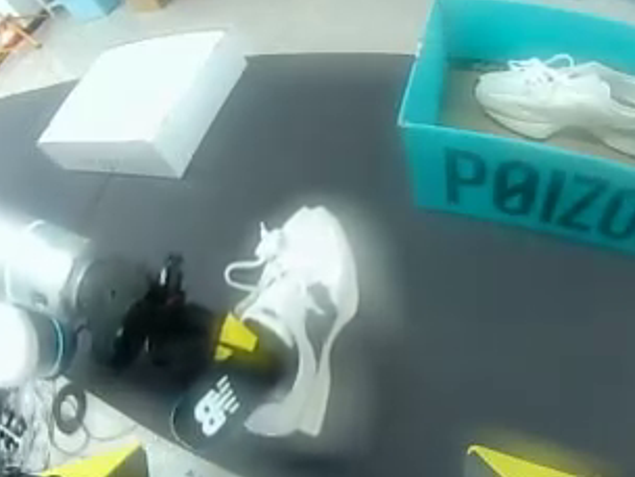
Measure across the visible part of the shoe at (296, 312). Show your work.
Physical span ~ 25.4 cm
Endpoints: (284, 223), (313, 433)
Apparent span = sqrt((313 - 284)**2 + (433 - 223)**2) = 212 px
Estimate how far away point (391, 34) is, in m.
1.800
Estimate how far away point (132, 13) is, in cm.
277.9
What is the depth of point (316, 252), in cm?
51.4
